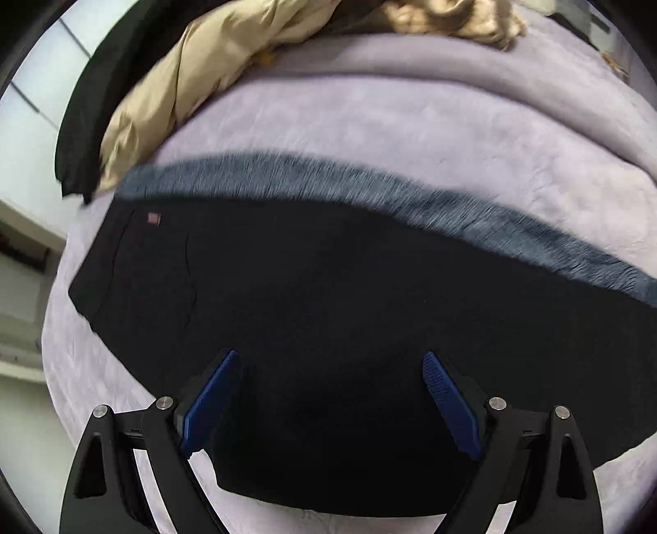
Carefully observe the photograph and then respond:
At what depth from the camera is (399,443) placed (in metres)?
0.102

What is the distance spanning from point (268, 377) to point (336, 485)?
0.070 metres

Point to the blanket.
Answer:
(410,136)

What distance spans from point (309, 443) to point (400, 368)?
6.1cm

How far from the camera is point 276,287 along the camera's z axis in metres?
0.140

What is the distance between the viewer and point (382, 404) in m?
0.111

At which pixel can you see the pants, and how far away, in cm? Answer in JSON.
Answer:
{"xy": [328, 312], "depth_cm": 13.0}

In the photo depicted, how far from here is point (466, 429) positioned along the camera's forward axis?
64 mm

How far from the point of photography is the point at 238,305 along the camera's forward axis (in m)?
0.143

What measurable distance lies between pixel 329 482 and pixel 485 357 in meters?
0.103

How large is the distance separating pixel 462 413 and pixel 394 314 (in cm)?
6.2

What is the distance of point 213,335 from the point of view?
0.461ft

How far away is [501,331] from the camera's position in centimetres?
10.7

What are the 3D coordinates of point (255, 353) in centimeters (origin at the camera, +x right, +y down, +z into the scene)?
(-4.1, 4.2, 13.2)

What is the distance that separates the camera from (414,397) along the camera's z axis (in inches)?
4.30

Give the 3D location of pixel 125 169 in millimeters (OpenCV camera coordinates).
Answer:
(-282, -151, 239)
